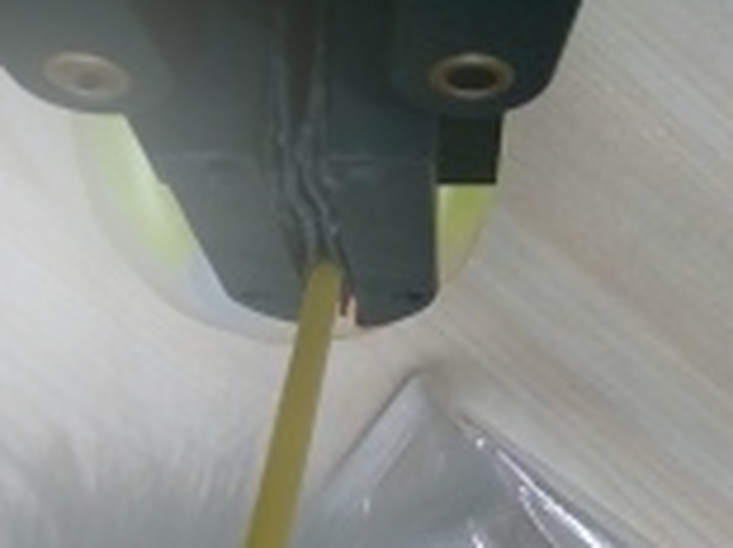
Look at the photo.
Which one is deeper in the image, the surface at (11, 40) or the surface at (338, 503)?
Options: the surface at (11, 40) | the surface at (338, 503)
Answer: the surface at (338, 503)
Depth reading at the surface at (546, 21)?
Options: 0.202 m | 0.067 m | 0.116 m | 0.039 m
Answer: 0.067 m
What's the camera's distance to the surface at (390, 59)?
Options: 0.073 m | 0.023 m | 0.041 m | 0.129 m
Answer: 0.073 m
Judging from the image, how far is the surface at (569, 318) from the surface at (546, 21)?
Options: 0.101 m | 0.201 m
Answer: 0.201 m
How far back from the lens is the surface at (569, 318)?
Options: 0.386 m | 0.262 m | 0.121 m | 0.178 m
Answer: 0.262 m
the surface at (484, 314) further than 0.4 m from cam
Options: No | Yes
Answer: No
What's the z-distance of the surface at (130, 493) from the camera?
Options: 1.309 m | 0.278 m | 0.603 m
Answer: 0.278 m
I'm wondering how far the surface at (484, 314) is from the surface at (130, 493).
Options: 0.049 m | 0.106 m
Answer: 0.106 m
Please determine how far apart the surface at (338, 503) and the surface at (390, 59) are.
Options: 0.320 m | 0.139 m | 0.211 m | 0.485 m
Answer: 0.211 m
